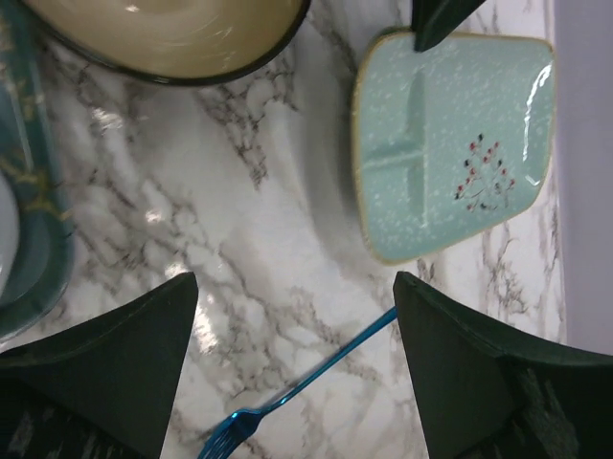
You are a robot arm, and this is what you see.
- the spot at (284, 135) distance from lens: 10 inches
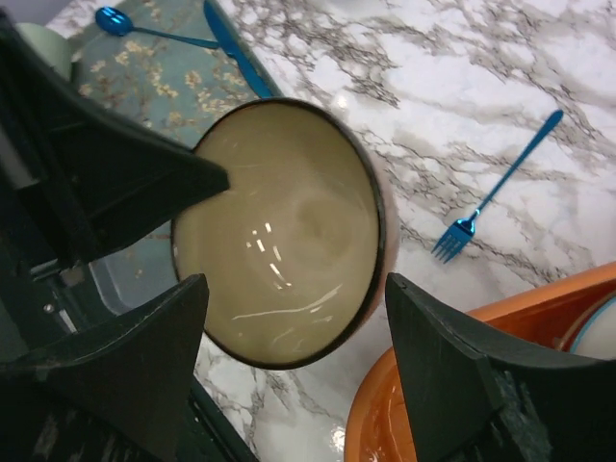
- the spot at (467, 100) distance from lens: 17 inches
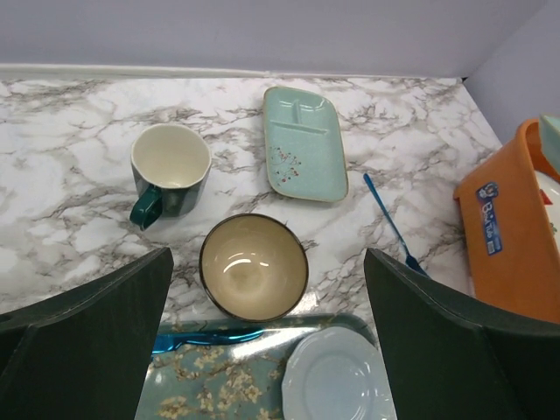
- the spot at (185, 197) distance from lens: 15 inches
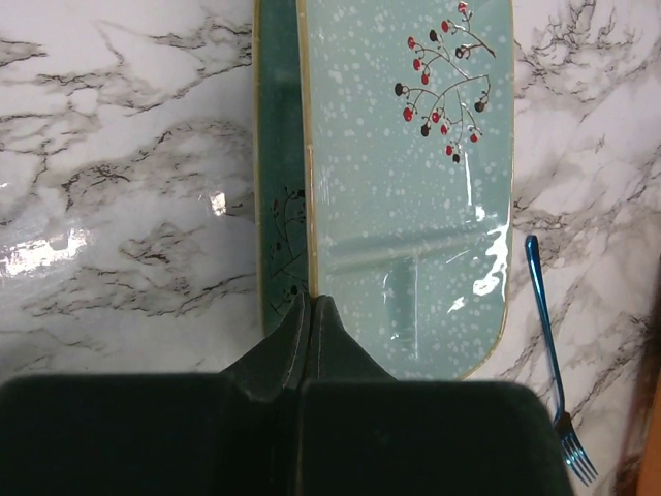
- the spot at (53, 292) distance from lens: 6 inches
